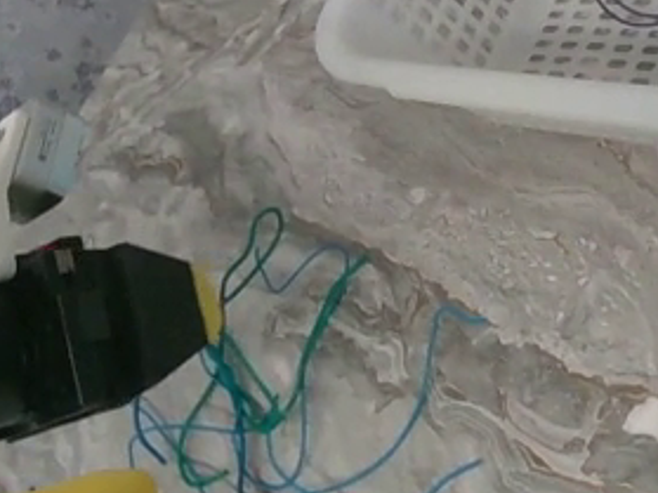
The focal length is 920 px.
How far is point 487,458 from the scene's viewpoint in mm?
402

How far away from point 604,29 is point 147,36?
0.40 metres

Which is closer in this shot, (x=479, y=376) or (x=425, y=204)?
(x=479, y=376)

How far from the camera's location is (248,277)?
0.54 meters

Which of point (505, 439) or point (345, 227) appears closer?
point (505, 439)

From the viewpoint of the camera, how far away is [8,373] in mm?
343

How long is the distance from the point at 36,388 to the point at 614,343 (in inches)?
9.01

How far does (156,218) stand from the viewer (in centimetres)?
61.8

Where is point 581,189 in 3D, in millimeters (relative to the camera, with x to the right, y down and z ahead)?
(120, -27, 429)

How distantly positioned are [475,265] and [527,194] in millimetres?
43

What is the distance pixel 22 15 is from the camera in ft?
2.50

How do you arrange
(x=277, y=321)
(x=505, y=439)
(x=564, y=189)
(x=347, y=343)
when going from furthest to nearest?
(x=277, y=321) → (x=347, y=343) → (x=564, y=189) → (x=505, y=439)

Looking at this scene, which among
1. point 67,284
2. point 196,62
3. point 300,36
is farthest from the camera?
point 196,62

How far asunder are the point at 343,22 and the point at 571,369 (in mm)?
187

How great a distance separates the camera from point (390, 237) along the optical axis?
0.49 meters

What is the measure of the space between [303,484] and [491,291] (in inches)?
5.08

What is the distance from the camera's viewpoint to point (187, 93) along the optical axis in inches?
26.10

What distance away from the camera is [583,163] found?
1.425ft

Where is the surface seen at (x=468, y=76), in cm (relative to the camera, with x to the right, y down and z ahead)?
(5.5, -6.7, 35.5)

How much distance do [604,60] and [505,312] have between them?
136mm

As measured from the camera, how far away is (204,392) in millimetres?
522

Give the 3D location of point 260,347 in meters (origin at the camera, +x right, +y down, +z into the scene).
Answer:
(-0.036, 0.054, 0.512)

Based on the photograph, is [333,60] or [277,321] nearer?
[333,60]
